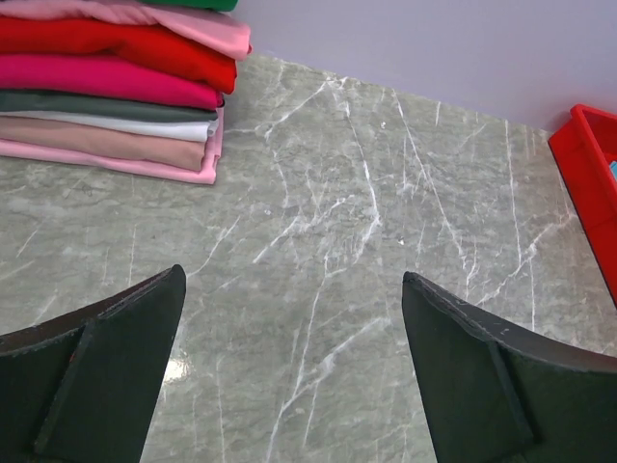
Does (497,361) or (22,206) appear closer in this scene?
(497,361)

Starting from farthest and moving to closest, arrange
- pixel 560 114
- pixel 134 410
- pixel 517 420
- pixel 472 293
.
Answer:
1. pixel 560 114
2. pixel 472 293
3. pixel 134 410
4. pixel 517 420

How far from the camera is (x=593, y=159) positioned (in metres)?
0.611

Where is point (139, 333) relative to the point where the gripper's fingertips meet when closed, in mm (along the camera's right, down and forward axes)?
(-44, 12, -39)

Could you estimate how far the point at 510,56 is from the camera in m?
0.586

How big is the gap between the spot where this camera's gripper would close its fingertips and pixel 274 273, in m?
0.265

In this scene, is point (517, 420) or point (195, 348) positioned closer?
point (517, 420)

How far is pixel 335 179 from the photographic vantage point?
49.9 centimetres

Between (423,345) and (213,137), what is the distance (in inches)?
14.96

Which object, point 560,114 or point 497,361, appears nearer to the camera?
point 497,361

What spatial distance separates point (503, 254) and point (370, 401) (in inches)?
11.93

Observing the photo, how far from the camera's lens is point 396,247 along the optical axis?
482 millimetres

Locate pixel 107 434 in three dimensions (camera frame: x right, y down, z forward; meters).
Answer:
(-0.050, 0.050, 0.094)

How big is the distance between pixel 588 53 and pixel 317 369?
636 millimetres

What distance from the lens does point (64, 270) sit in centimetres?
34.5

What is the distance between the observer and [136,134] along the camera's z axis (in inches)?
14.90

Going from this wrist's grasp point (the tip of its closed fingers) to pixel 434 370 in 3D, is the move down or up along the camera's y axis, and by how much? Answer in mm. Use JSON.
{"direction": "down", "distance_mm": 23}

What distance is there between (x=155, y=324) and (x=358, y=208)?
39.1 cm

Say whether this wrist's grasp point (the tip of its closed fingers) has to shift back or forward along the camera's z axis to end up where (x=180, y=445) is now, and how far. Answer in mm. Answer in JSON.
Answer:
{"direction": "forward", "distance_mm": 166}

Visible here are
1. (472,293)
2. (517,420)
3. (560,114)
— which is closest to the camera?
(517,420)

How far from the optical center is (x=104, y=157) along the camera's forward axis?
389mm

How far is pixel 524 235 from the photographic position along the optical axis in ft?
1.878

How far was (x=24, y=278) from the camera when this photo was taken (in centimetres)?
33.2

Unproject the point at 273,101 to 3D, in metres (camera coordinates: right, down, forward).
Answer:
(-0.047, -0.185, 0.527)

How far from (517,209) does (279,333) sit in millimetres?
440

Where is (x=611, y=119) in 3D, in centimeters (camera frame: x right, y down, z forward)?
(55.2, -20.8, 67.6)

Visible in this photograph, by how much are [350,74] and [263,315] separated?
1.379 feet
